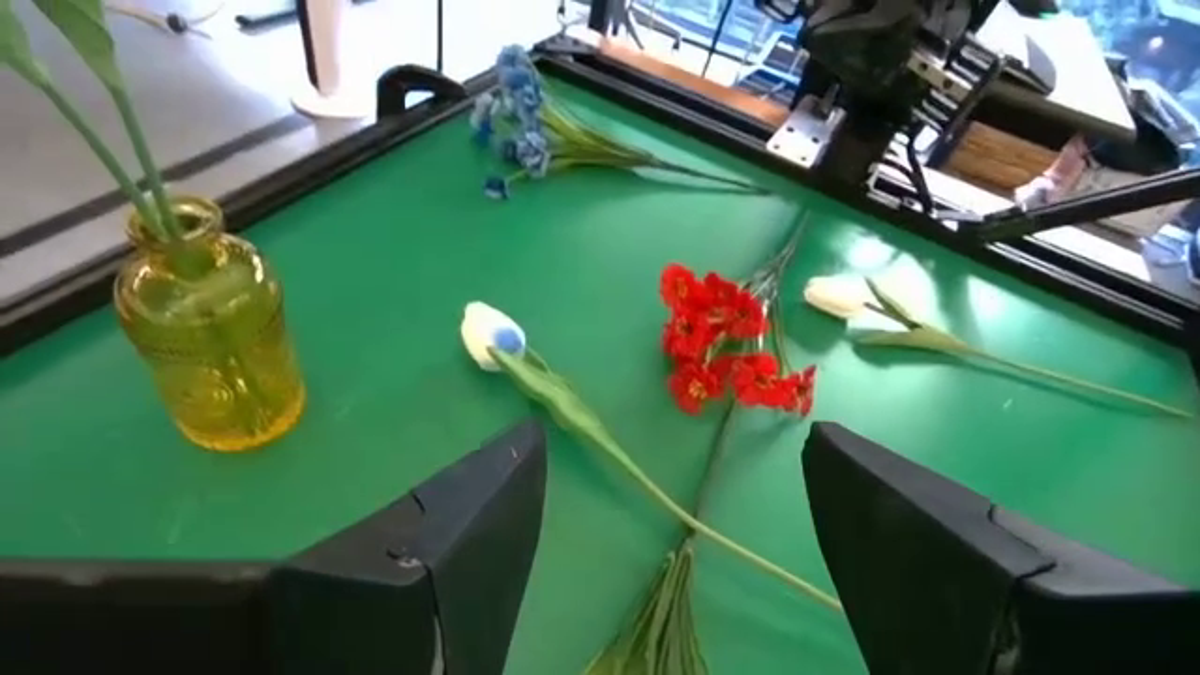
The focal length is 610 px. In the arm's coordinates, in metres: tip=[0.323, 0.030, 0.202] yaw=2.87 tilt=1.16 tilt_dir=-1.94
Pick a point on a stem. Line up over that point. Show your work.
Stem: at (135, 197)
Where the gripper would land: below the picture
Gap right in the picture ≈ -0.187 m
Gap up in the picture ≈ 0.149 m
Picture right, in the arm's axes = (cos(yaw), sin(yaw)) = (cos(2.87), sin(2.87)) = (-0.963, 0.268)
Picture up, in the arm's axes = (-sin(yaw), cos(yaw)) = (-0.268, -0.963)
Move = gap right × picture right + gap up × picture up = -0.187 × (-0.963, 0.268) + 0.149 × (-0.268, -0.963) = (0.140, -0.194) m
Target = tip + move = (0.323, 0.030) + (0.140, -0.194) = (0.463, -0.164) m
Distance to move = √(0.140² + (-0.194)²) = 0.239 m
Lined up before the move (within 0.02 m)? 0.239 ≥ 0.02, so no
